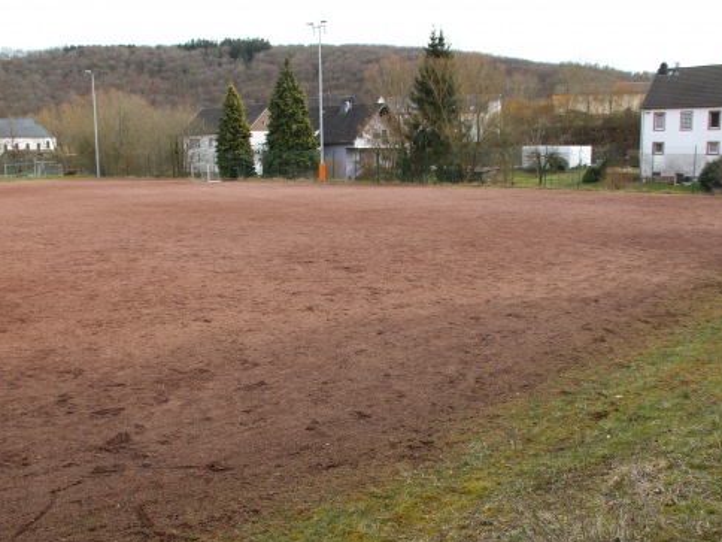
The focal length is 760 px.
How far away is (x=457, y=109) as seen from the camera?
1760 inches

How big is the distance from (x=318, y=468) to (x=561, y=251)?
11.8 metres

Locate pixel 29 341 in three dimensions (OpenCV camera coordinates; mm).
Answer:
(-4122, 870, 9332)

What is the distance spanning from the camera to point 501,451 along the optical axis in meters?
5.60

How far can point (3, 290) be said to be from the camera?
41.3ft

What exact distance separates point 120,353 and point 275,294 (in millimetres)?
3544

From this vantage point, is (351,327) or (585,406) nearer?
(585,406)

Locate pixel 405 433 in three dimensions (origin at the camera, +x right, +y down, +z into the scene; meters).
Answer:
(0.36, 1.33, 6.20)

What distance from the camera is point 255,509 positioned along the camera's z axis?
16.0ft

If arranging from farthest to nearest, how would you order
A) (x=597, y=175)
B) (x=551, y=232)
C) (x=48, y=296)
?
(x=597, y=175), (x=551, y=232), (x=48, y=296)

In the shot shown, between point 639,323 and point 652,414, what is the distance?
4.06 meters

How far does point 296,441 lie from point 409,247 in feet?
37.4

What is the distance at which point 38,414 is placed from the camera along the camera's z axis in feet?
22.2

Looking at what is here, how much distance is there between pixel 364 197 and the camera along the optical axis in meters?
34.4

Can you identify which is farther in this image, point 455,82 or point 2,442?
point 455,82

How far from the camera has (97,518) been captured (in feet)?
15.7

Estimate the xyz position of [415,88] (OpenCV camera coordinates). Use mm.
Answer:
(3268, -10929, 45488)

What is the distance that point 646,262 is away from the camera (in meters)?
14.8

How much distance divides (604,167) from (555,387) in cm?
3997

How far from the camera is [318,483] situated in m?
5.27

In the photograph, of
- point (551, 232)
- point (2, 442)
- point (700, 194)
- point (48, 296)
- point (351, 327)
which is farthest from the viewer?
point (700, 194)

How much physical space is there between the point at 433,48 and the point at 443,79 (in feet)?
8.67

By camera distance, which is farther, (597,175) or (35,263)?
(597,175)
